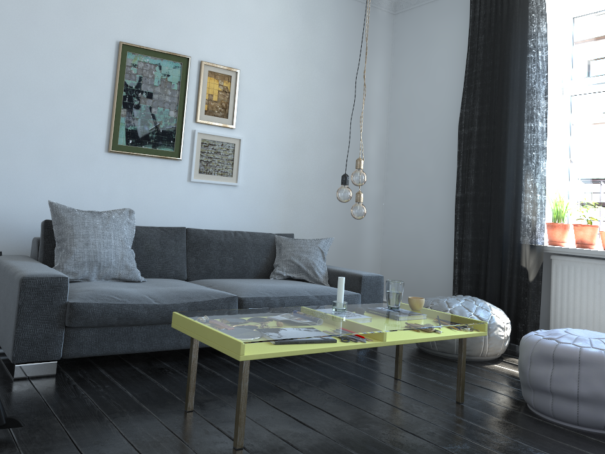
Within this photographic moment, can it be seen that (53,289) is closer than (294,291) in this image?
Yes

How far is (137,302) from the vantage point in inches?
120

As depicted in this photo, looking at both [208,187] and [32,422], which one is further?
[208,187]

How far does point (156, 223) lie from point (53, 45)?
4.75 ft

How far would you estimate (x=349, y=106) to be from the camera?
5.31m

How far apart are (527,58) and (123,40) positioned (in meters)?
3.05

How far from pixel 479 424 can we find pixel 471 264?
7.02ft

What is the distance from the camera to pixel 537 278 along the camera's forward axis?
4138mm

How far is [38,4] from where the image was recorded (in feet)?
12.1

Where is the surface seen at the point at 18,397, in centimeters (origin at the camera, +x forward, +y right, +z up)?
(250, -121, -72)

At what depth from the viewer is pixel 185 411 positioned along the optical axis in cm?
248

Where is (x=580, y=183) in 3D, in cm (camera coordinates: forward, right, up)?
(452, 223, 35)

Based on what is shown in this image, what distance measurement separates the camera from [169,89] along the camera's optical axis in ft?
13.9

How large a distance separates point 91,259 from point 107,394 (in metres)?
0.95

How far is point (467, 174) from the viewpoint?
462 cm

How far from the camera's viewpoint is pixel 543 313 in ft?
14.3

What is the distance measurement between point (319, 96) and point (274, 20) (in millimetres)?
793

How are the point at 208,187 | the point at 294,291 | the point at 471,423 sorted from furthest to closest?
the point at 208,187
the point at 294,291
the point at 471,423

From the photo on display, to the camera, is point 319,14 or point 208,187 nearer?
point 208,187

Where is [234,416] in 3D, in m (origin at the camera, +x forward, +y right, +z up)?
(2.47, -0.29, -0.79)

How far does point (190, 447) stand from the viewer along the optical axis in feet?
6.99

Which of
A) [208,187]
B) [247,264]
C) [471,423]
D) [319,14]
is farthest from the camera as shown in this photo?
[319,14]

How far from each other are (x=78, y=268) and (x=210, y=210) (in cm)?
141
